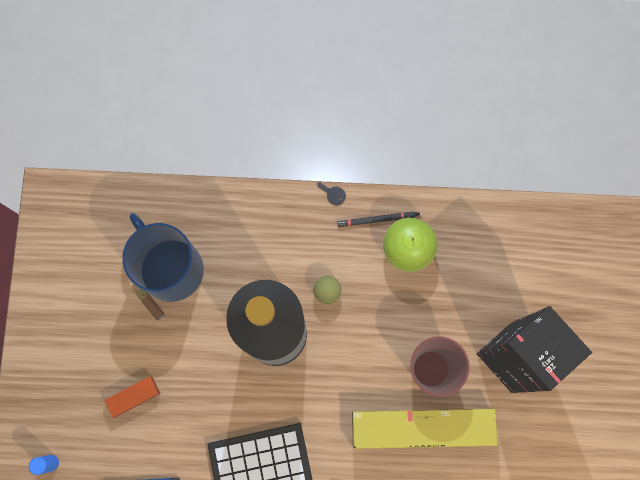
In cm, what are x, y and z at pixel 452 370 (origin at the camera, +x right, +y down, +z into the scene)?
(18.1, 17.8, 115.1)

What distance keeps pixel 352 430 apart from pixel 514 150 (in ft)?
3.83

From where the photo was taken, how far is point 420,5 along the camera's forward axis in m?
2.19

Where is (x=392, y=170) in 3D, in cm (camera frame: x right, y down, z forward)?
(18.2, -17.4, 210.9)

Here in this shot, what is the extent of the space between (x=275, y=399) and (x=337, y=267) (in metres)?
0.20

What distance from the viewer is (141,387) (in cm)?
115.4

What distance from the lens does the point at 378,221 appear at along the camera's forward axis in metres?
1.21

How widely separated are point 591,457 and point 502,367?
0.642ft

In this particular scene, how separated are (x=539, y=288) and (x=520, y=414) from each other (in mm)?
179

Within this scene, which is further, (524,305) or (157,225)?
(524,305)

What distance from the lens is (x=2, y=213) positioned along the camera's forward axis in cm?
154.1

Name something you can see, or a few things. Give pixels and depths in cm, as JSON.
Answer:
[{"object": "pen", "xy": [377, 219], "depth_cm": 120.8}, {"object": "block", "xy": [132, 396], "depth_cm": 115.2}]

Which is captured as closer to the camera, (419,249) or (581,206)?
(419,249)

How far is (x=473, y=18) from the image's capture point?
7.174 feet

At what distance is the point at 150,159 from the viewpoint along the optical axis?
2116mm

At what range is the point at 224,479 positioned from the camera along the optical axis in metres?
1.13

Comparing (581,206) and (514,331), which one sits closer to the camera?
(514,331)

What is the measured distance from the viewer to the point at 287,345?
3.105 feet
